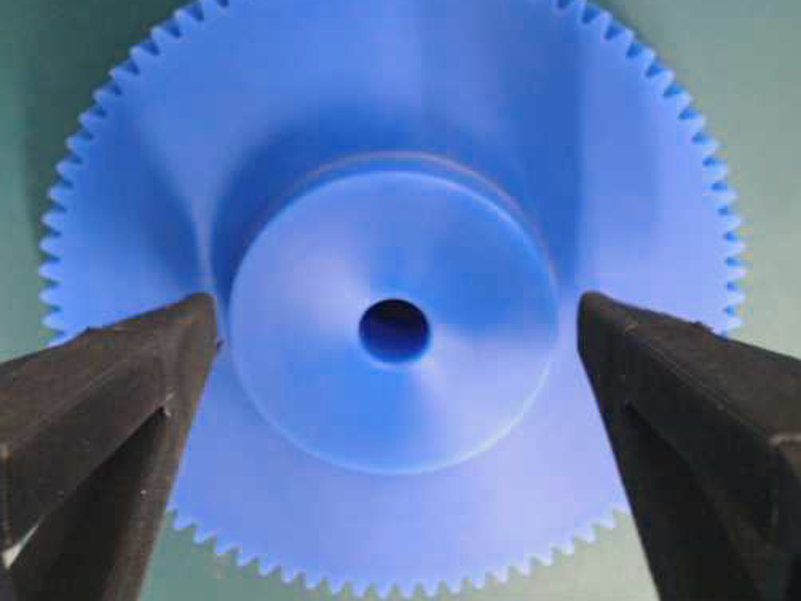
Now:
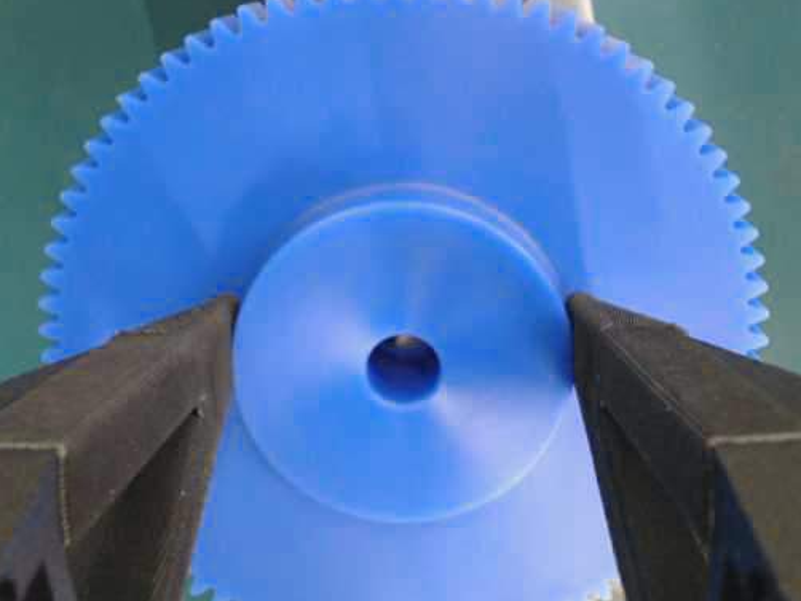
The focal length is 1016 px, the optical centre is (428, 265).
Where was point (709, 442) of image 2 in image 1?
on the gripper
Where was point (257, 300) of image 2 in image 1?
moved
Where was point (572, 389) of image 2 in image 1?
moved
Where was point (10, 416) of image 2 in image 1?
on the gripper
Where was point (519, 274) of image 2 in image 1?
moved
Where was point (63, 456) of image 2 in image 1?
on the gripper
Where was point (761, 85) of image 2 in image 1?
out of view
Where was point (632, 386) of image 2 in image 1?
on the gripper
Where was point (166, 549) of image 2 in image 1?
on the gripper
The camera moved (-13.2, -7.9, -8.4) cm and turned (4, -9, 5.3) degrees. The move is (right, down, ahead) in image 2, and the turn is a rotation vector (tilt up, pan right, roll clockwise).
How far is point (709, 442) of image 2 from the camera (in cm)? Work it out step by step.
Match in image 1: it moves with the camera, so can't triangulate
Estimated depth ≈ 9.5 cm
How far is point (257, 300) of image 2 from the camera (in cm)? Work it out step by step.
Match in image 1: it moved, so can't triangulate
Estimated depth ≈ 15.1 cm
